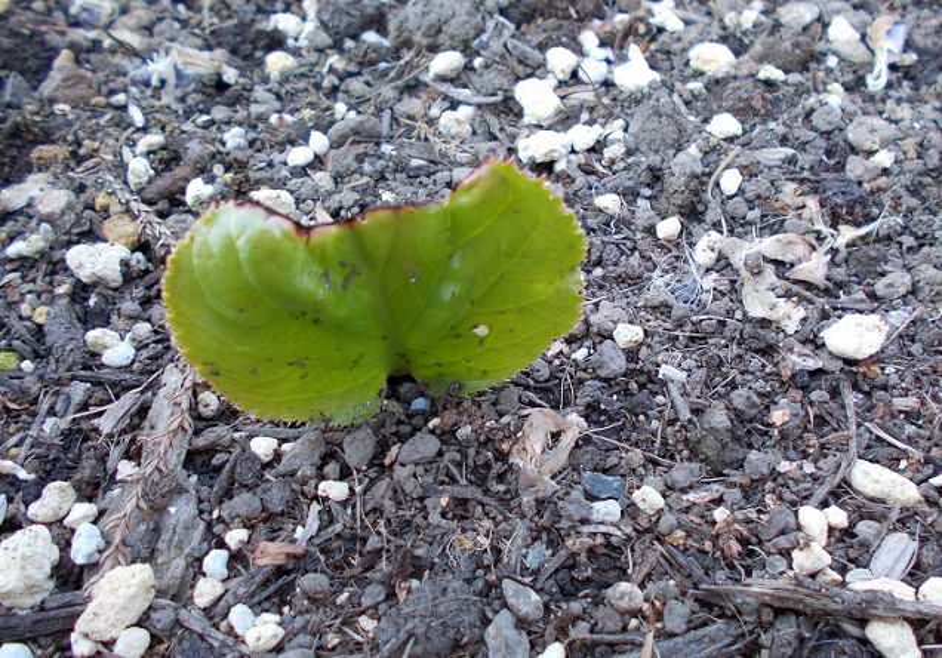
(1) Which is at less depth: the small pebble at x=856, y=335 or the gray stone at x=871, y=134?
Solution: the small pebble
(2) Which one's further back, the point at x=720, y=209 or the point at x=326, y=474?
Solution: the point at x=720, y=209
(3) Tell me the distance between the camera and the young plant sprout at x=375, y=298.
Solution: 18.1 cm
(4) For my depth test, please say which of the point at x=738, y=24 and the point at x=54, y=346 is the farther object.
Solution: the point at x=738, y=24
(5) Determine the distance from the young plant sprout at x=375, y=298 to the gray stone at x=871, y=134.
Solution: 11.5 cm
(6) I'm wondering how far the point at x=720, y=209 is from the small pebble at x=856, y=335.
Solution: 3.7 cm
